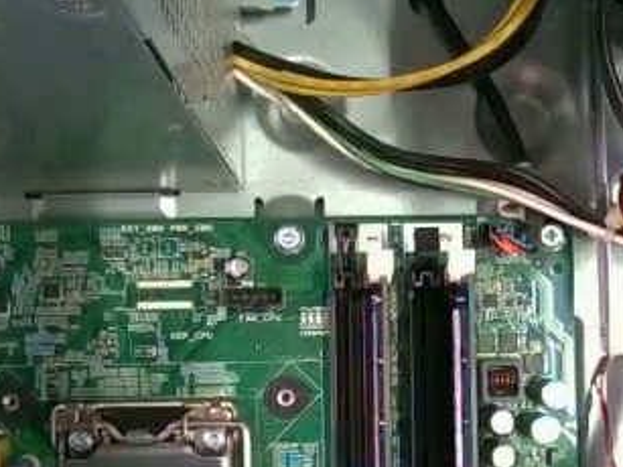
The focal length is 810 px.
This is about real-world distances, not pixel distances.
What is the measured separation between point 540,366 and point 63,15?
0.533 feet

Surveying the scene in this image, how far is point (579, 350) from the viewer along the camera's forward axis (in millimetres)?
229

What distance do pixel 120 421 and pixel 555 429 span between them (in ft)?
0.386

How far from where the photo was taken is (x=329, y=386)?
22.0cm

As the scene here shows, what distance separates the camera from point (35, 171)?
0.662 ft

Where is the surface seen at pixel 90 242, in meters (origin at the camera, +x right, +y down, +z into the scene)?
(-0.061, 0.003, 0.225)

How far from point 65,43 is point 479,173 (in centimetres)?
13.5

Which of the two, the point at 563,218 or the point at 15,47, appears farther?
the point at 563,218

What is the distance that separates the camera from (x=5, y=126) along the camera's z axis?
0.158 m

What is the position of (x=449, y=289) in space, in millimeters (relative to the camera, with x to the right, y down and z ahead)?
(36, 15, 208)

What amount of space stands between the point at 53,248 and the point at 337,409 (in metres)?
0.090

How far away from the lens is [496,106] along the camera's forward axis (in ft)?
0.767

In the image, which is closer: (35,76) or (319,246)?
(35,76)

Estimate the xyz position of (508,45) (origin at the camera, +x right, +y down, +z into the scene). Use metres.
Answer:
(0.045, -0.042, 0.184)

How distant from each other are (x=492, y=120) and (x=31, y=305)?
14.1 centimetres

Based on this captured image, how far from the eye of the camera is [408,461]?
0.696ft

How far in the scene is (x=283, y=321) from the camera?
0.222 meters

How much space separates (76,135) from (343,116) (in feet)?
0.302

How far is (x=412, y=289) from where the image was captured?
0.701 feet

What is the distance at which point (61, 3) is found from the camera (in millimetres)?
97

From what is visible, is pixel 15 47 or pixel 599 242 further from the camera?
pixel 599 242
